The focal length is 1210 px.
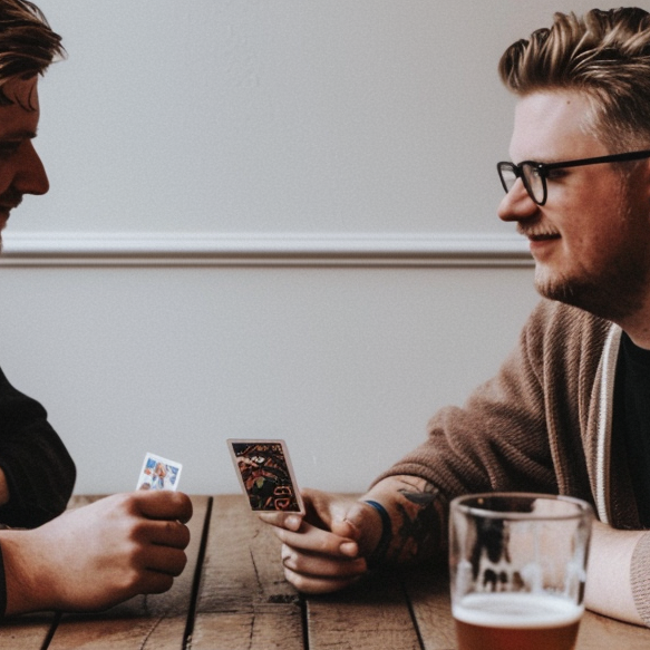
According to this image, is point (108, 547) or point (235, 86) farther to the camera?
point (235, 86)

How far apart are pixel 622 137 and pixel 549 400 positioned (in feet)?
1.39

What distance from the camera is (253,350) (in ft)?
10.2

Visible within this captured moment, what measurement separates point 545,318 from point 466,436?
24cm

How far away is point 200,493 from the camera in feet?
10.3

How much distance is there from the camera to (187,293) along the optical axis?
10.0 ft

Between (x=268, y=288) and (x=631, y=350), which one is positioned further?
(x=268, y=288)

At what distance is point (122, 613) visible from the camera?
1.43m

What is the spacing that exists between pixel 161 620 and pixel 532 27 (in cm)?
212

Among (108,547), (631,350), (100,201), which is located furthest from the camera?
(100,201)

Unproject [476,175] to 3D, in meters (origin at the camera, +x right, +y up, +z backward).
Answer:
(0.38, 0.38, -3.08)

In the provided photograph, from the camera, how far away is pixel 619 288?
181cm

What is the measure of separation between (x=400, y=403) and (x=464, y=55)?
896mm

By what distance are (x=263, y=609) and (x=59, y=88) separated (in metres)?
1.88

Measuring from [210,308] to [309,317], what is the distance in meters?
0.25

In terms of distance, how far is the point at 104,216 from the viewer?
9.90 feet

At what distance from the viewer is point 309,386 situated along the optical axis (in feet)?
10.2

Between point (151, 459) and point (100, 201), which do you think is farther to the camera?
point (100, 201)

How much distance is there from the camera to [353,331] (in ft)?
10.2

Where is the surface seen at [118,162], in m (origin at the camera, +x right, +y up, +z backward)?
(-0.52, 0.41, -3.01)

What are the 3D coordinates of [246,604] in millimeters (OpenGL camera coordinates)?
(-96, -341, -1489)

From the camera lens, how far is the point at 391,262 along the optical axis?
3079mm

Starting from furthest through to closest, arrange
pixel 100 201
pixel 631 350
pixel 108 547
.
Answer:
1. pixel 100 201
2. pixel 631 350
3. pixel 108 547
